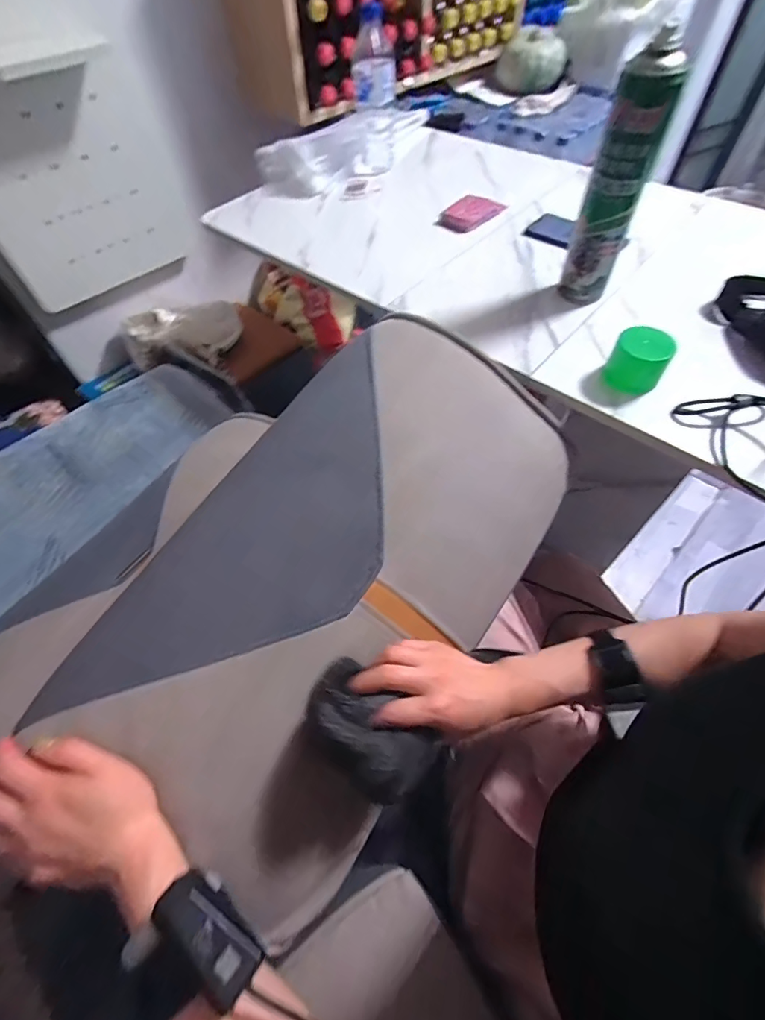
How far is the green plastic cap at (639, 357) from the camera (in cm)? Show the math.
Edges: (655, 328), (621, 395)
Actual span ≈ 8.8 cm
Span in the image = √((655 - 621)² + (395 - 328)²) = 75 px
Focal length ≈ 440 px
Depth = focal length · actual span / span in the image = 440 · 8.8 / 75 = 51.6 cm
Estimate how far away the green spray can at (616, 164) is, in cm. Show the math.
Edges: (673, 24), (571, 302)
Actual span ≈ 35.7 cm
Span in the image = √((673 - 571)² + (302 - 24)²) = 296 px
Depth = focal length · actual span / span in the image = 440 · 35.7 / 296 = 53.1 cm
